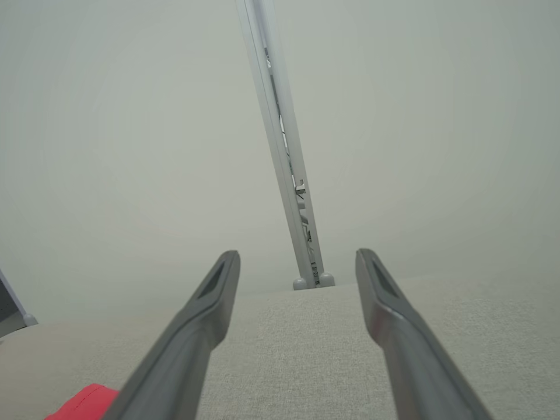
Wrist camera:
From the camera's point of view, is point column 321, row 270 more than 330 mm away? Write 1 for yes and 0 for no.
1
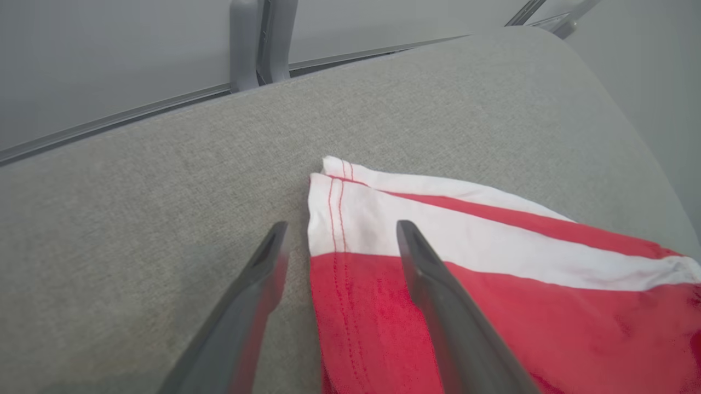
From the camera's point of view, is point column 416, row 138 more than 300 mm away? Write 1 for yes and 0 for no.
0
